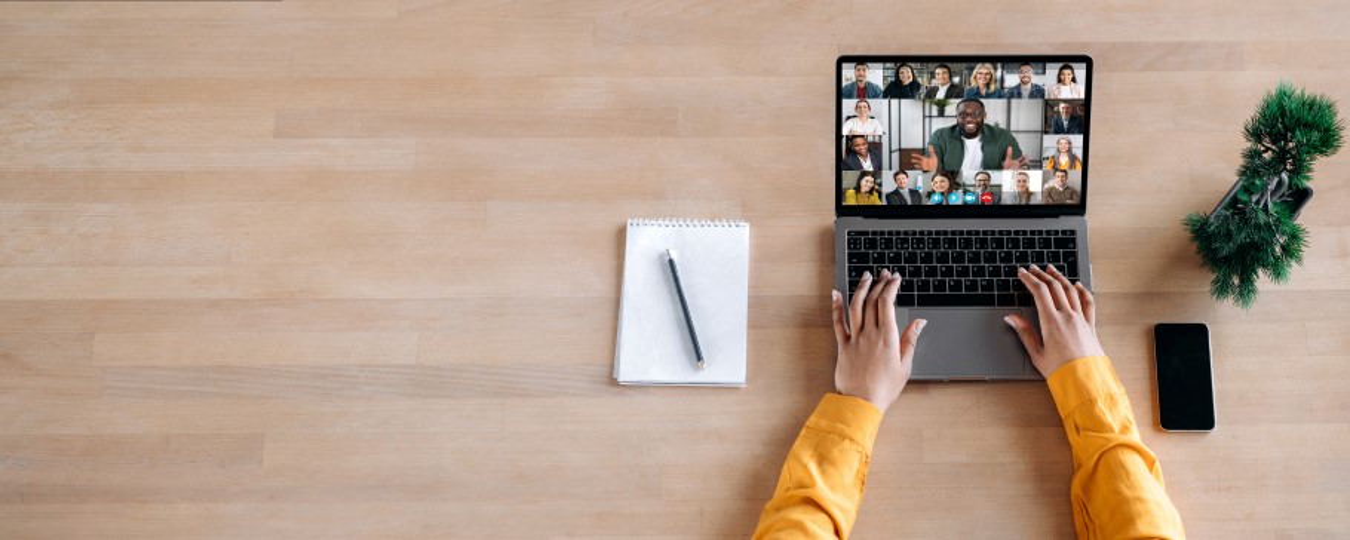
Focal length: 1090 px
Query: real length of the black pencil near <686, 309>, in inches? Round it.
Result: It comes to about 6 in.
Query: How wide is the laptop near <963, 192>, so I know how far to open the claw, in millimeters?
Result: Something like 299 mm.
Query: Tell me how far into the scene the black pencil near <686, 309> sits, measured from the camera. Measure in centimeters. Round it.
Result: I'd estimate 132 cm.
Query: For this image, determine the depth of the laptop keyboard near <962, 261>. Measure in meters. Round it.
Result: It's roughly 1.31 m from the lens.
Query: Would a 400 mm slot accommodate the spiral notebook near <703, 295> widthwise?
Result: Yes.
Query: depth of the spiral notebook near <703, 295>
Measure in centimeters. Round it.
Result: Around 134 cm.
